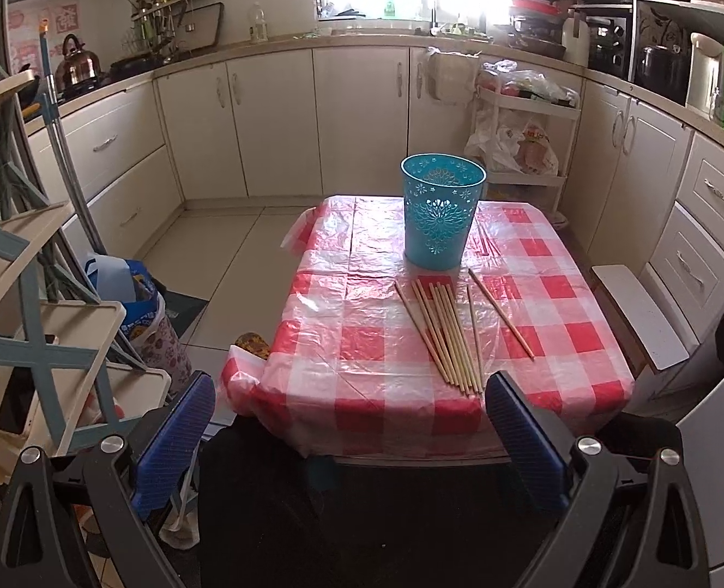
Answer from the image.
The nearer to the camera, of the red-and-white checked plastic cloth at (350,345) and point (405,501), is the red-and-white checked plastic cloth at (350,345).
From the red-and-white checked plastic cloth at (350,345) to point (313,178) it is 118 centimeters.
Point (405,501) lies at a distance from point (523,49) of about 157 centimeters.
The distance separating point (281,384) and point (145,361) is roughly 54 centimeters.
